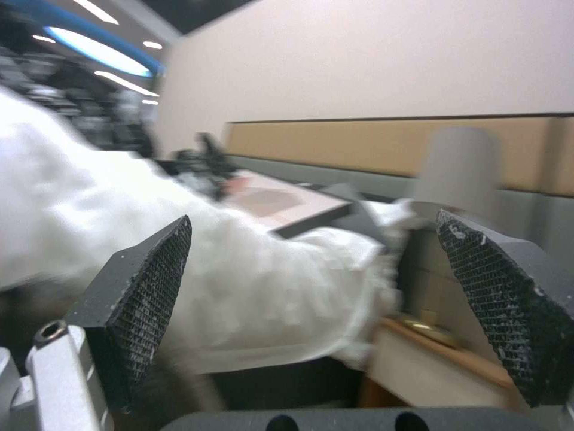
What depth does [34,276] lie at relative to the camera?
36.9cm

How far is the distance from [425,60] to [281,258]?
1.076 meters

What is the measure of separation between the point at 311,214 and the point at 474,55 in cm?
92.3

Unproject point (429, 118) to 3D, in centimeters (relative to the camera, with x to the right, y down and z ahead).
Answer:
(62.6, -31.8, 126.7)

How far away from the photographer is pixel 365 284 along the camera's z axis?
2.706 ft

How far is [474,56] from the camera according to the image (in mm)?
1199

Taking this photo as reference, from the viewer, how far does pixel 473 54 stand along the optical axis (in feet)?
3.940

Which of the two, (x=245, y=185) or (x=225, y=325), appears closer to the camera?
(x=225, y=325)

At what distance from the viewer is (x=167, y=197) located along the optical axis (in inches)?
20.66

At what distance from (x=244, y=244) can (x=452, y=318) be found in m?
0.849

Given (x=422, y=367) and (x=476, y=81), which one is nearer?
(x=422, y=367)

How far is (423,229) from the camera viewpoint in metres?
1.142

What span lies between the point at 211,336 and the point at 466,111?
1.192 meters

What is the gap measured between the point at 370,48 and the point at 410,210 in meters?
0.762

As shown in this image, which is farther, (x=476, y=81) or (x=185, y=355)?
(x=476, y=81)

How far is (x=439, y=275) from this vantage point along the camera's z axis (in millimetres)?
1104

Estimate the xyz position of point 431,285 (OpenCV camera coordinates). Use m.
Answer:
(0.560, 0.206, 1.117)

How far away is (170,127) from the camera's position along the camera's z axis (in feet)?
8.936

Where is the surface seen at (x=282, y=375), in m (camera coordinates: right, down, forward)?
(-0.012, 0.313, 0.753)

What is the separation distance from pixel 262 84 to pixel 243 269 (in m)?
1.577

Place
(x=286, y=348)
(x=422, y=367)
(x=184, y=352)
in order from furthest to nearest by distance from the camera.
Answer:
(x=422, y=367) → (x=286, y=348) → (x=184, y=352)

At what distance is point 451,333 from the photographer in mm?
1053

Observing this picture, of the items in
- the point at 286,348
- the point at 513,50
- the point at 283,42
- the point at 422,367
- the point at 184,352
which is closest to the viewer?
the point at 184,352
